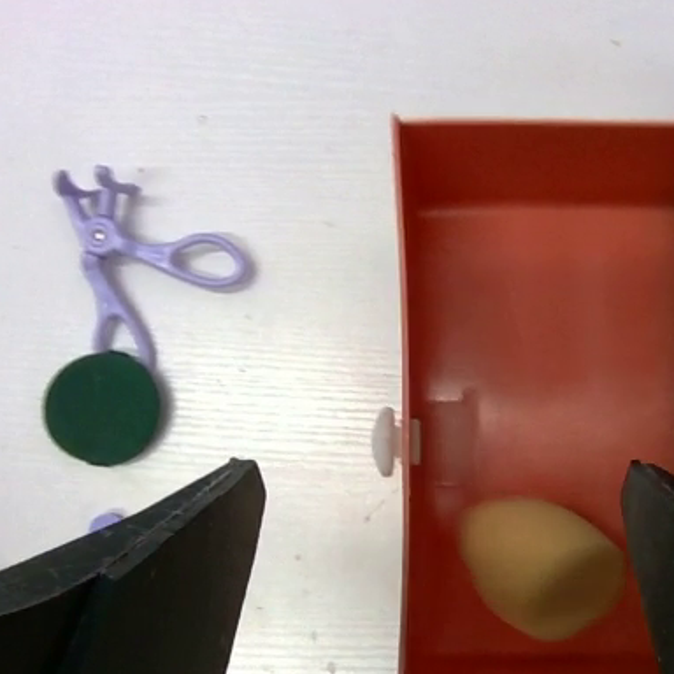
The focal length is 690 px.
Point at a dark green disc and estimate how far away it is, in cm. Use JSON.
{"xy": [102, 408], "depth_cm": 31.4}
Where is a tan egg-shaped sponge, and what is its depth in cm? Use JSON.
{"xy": [546, 571], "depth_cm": 20.5}
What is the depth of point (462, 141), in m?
0.217
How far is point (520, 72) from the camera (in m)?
0.344
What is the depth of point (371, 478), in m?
0.318
